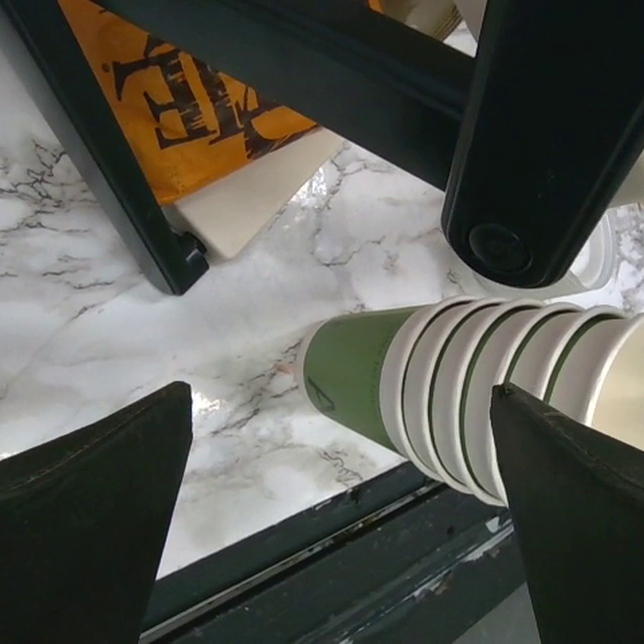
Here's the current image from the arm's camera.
the lidless green cup @ (342, 352) ahead of fingertips along the gripper's axis (millimeters) ... 83
